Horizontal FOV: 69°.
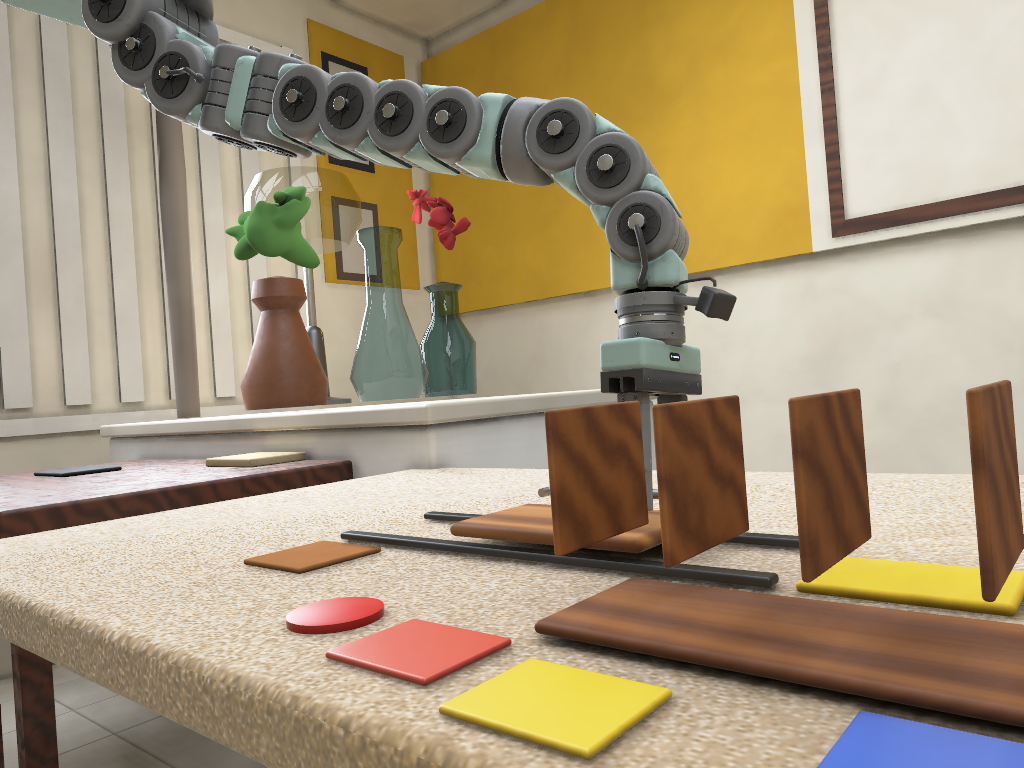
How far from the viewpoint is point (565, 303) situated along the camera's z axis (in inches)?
151.71

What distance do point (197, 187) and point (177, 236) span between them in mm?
647

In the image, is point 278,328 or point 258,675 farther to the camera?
point 278,328

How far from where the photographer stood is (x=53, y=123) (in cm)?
283.2

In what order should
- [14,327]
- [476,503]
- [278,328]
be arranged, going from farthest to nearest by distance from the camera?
[14,327], [278,328], [476,503]

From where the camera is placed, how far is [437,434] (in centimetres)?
164.3

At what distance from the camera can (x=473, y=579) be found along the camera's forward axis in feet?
2.064

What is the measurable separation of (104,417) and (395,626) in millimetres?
2842

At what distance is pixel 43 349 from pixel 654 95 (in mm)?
2754

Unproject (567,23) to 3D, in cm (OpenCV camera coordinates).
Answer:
(27.6, -179.3, 369.5)

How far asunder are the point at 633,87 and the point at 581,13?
514 mm

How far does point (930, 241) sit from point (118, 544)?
112.35 inches

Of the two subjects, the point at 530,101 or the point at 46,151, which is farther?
the point at 46,151

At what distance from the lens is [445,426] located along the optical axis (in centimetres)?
166.6

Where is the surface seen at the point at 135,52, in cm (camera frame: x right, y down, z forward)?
(-46.4, -40.9, 91.6)

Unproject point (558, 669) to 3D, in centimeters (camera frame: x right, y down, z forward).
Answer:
(2.5, 15.4, 40.0)

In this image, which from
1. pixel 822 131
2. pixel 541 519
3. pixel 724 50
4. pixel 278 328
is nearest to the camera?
pixel 541 519

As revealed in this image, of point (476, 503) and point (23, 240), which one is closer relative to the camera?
point (476, 503)

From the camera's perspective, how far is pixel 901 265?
9.315ft

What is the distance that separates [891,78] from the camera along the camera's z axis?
277.3 cm

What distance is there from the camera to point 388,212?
411.0 cm

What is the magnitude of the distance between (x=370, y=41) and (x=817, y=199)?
8.439 ft

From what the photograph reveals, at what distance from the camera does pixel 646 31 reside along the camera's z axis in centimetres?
341.7
